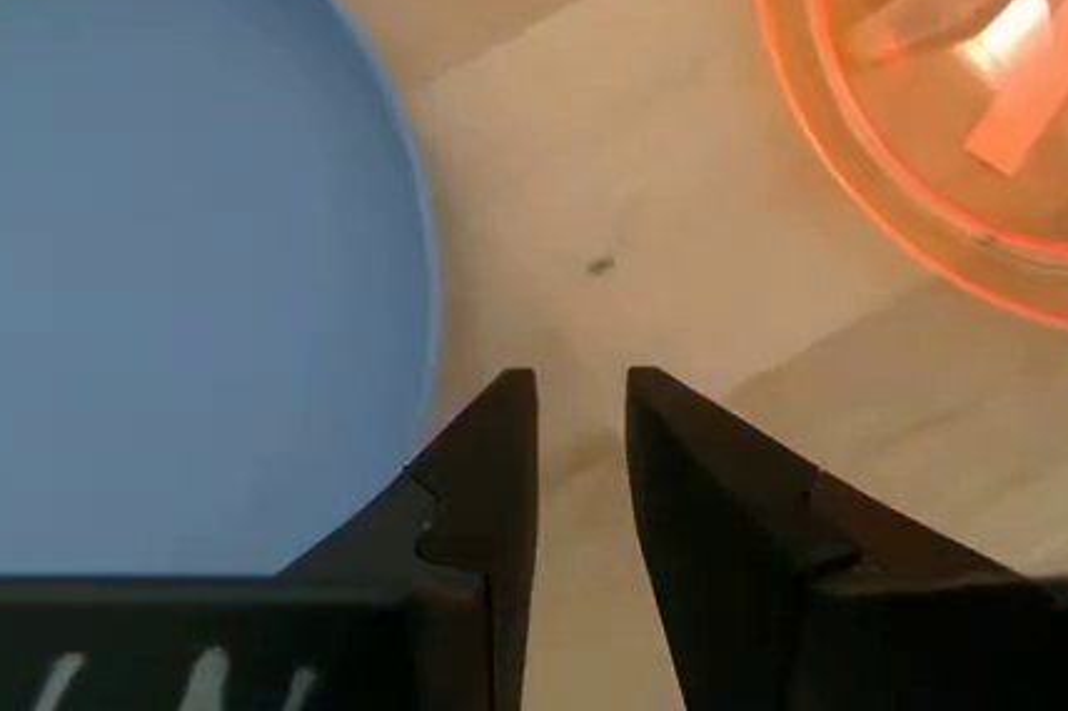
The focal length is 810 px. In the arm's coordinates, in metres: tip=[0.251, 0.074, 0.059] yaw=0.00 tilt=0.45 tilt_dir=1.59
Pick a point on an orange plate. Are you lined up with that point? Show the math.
Orange plate: pixel (1041, 61)
Where the gripper would land: (548, 388)
Error right in the image ≈ 0.113 m
Error up in the image ≈ 0.075 m
Image right, in the arm's axes = (cos(yaw), sin(yaw)) = (cos(0.00), sin(0.00)) = (1.000, 0.000)
Image up, in the arm's axes = (-sin(yaw), cos(yaw)) = (0.000, 1.000)
Move = error right * image right + error up * image up = 0.113 * (1.000, 0.000) + 0.075 * (0.000, 1.000) = (0.113, 0.075) m
Target = tip + move = (0.251, 0.074) + (0.113, 0.075) = (0.364, 0.149) m
Distance to move = sqrt(0.113^2 + 0.075^2) = 0.136 m
Lined up (within 0.02 m)? 0.136 >= 0.02, so no
